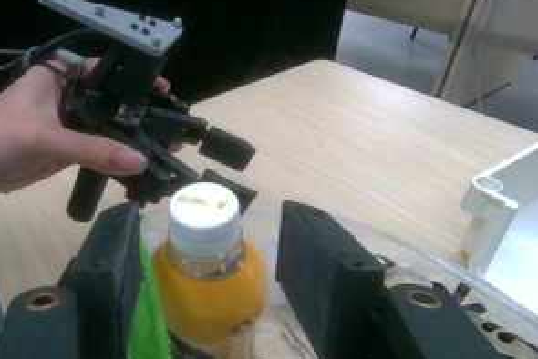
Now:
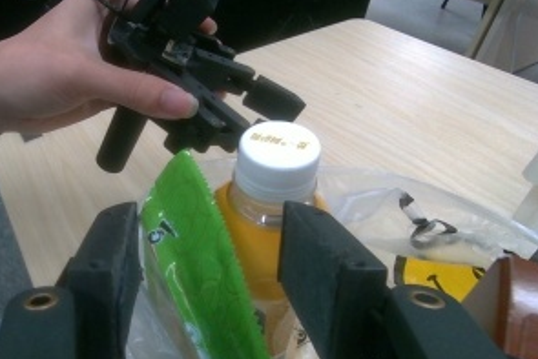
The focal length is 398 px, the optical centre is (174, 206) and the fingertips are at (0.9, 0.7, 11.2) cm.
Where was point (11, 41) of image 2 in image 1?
out of view
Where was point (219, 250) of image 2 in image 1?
[149, 302]
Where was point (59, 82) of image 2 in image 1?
[20, 149]
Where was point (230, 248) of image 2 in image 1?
[157, 301]
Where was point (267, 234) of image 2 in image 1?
[205, 284]
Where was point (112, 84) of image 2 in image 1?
[68, 148]
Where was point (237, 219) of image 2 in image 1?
[175, 272]
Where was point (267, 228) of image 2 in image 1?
[205, 279]
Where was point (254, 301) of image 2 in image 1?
[193, 345]
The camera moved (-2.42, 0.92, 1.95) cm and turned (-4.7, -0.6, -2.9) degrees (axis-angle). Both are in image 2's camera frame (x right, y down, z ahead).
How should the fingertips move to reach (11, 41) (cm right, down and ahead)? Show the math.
In image 1: out of view, so can't triangulate
Depth by eye ≈ 22.6 cm
Right of the camera = (x − centre x) × depth / focal length = (11 − 174) × 22.6 / 398 = -9.3 cm
Down from the camera = (y − centre y) × depth / focal length = (41 − 206) × 22.6 / 398 = -9.4 cm
Offset = (right, down, depth) − fingertips = (-9.3, -9.4, 22.6) − (0.9, 0.7, 11.2) = (-10.2, -10.1, 11.4) cm
Would closing now pinch that exact spot? no
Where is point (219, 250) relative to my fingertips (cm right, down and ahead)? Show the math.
In image 1: (149, 302)
Lens distortion: small
With the camera's turn undone = (149, 302) rotated by (4.7, 0.6, 2.9) degrees = (150, 267)
Parallax in x = 150 − 219 = -69 px
Pixels from centre = 150 − 174 = -24 px
Depth = (focal length × move right − pixels from centre × move ahead) / parallax = (398 × (-2.42) − (-24) × 1.95) / (-69) = (-963.16 − (-46.8)) / (-69) = -916.36 / (-69) = 13.3 cm
Right of the camera = (x − centre x) × depth / focal length = (219 − 174) × 13.3 / 398 = 1.5 cm
Down from the camera = (y − centre y) × depth / focal length = (250 − 206) × 13.3 / 398 = 1.5 cm
Offset = (right, down, depth) − fingertips = (1.5, 1.5, 13.3) − (0.9, 0.7, 11.2) = (0.6, 0.8, 2.1) cm
Would closing now pinch that exact spot? no
